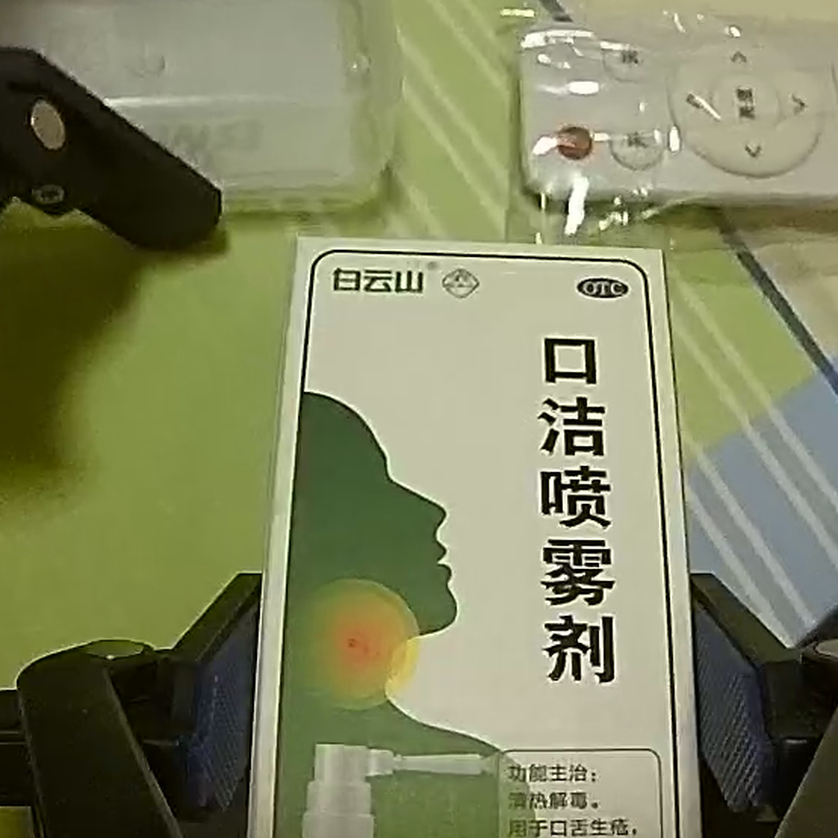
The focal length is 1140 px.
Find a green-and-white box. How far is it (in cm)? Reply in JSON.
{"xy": [475, 732], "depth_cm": 10.4}
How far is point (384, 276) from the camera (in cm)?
13.3
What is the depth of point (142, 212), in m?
0.167
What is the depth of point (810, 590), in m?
0.172
